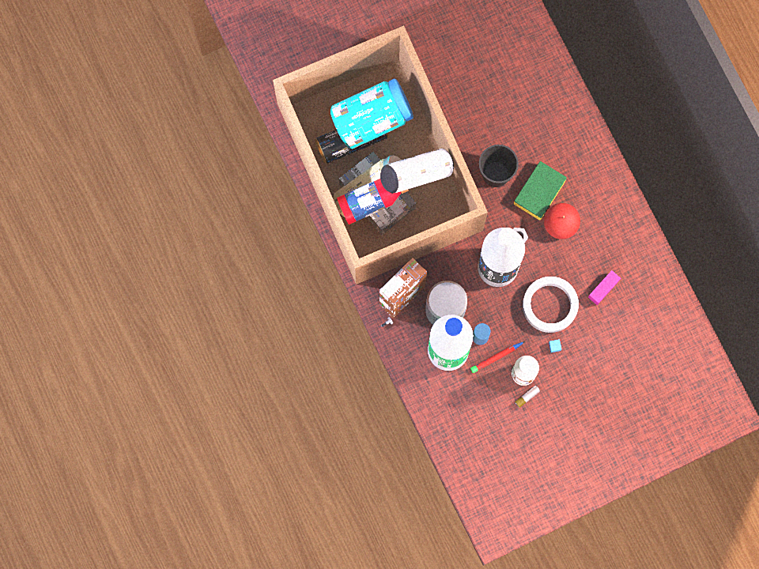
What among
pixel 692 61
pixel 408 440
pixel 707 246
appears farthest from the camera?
pixel 408 440

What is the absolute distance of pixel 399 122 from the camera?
3.92m

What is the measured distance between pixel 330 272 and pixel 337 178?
0.83 metres

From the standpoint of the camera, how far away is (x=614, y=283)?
3980 millimetres

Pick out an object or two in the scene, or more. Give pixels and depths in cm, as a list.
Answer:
- box (402,288): 383.5 cm

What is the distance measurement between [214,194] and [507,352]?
1.14m

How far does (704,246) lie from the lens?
14.847 feet

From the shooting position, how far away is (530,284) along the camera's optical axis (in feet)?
13.15

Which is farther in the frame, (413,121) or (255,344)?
(255,344)

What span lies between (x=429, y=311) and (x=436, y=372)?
0.14 metres

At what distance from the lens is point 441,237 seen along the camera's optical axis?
12.819 ft

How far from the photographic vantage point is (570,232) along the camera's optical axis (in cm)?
397.4

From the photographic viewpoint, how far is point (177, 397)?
15.747 feet

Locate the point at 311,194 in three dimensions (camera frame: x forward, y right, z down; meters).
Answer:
(4.036, -0.128, -0.171)

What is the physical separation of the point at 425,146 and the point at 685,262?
0.96 m

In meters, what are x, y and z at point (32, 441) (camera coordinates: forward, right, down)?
(4.783, -0.777, 0.351)

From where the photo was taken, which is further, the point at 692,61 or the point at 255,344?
the point at 255,344

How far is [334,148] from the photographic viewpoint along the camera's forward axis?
4.00 m
